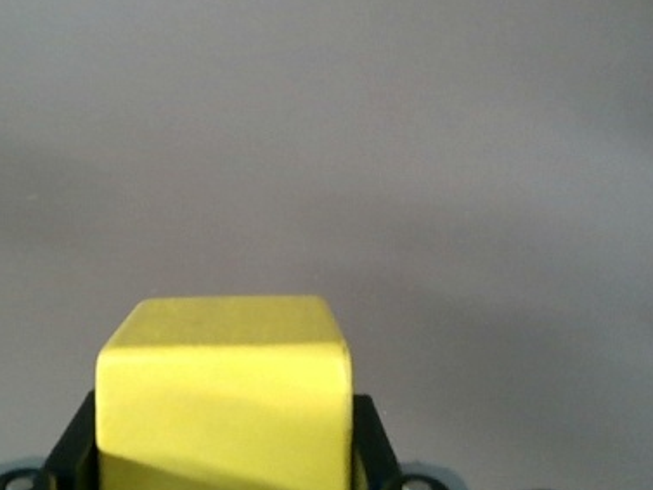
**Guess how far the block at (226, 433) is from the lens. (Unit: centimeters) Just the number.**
13.4

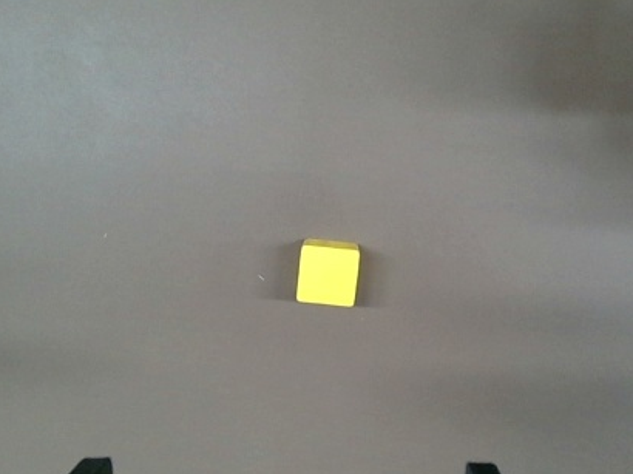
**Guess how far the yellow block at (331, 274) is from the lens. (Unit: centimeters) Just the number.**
51.4

